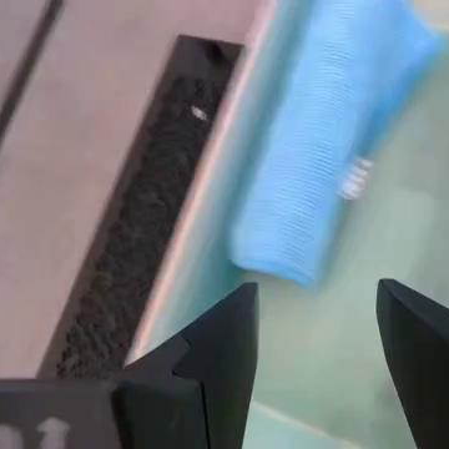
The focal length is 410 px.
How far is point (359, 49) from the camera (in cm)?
19.8
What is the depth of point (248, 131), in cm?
19.6
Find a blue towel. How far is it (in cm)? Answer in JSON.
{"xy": [367, 48], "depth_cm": 19.9}
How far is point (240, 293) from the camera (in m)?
0.097
